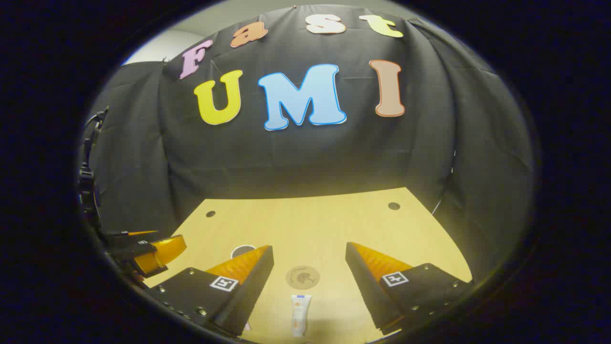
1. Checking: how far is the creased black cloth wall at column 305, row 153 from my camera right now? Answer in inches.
The camera is 25.4 inches from the creased black cloth wall at column 305, row 153.
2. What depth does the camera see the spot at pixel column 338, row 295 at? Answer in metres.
0.255 metres, roughly.
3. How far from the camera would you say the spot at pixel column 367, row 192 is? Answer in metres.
Somewhere near 0.673 metres.
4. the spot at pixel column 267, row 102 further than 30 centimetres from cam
Yes.
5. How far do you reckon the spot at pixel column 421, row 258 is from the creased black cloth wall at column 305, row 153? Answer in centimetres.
Around 60.1 centimetres, point to point.
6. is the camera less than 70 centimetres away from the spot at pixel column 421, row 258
Yes.
